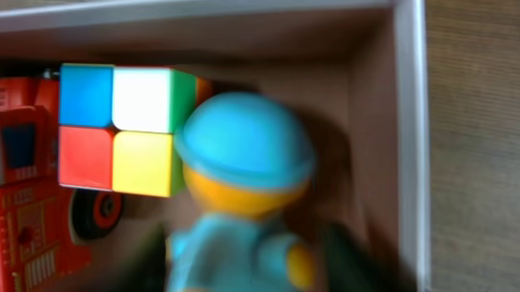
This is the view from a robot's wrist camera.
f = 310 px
Operator: the toy at (x=244, y=147) less than 1.2 cm from the end effector fingertips
Reply YES or NO.
Robot: NO
